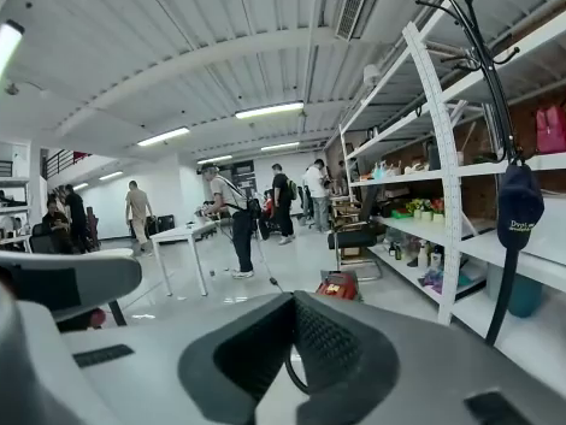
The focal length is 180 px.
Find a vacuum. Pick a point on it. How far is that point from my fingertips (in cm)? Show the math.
Where the fingertips would meet: pixel (281, 289), depth ≈ 10.7 cm
Vacuum: pixel (337, 287), depth ≈ 101.5 cm
Forward = object depth − fingertip depth = 101.5 − 10.7 = 90.8 cm
Right of the fingertips ≈ 27.8 cm
Down from the fingertips ≈ 44.7 cm
Total distance = √(forward² + right² + down²) = √(90.8² + 27.8² + 44.7²) = 105.0 cm
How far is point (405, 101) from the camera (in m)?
1.751
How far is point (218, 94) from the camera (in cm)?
283.0
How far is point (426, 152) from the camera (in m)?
1.031
